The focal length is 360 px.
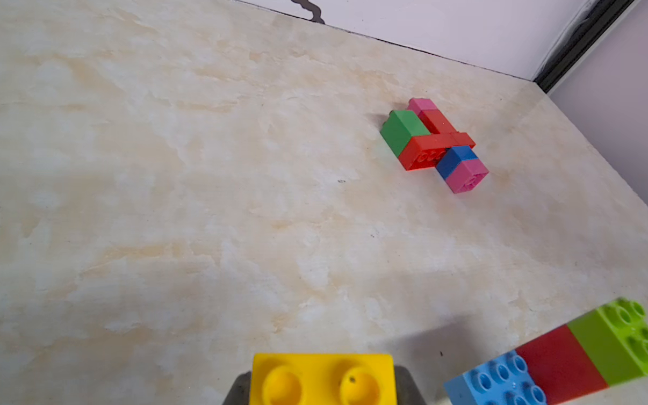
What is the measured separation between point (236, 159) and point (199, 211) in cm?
6.3

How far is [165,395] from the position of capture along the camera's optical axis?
0.190 meters

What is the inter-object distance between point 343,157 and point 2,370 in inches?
11.24

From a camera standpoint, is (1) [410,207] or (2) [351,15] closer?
(1) [410,207]

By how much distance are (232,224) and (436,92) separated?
397mm

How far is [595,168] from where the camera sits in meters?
0.605

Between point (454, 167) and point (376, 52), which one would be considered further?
point (376, 52)

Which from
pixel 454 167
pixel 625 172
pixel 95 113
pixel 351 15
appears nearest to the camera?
pixel 95 113

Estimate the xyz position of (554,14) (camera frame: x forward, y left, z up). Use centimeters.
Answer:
(71.8, -45.7, 35.1)

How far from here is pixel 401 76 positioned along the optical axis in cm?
52.7

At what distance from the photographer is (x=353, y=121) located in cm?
40.9

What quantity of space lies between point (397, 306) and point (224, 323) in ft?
0.436

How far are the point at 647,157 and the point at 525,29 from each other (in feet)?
1.032

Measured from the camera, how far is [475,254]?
35.8 centimetres

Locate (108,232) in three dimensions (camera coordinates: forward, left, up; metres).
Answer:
(0.227, 0.137, -0.017)

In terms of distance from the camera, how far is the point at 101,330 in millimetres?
195

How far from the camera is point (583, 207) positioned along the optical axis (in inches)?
20.00

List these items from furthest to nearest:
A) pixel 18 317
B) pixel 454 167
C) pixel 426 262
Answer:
pixel 454 167
pixel 426 262
pixel 18 317

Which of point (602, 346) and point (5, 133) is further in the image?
point (5, 133)

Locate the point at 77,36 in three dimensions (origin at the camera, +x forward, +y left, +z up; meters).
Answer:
(0.314, 0.223, 0.140)

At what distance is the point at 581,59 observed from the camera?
0.761 meters

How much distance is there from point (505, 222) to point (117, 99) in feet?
1.325

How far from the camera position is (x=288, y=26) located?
483 mm
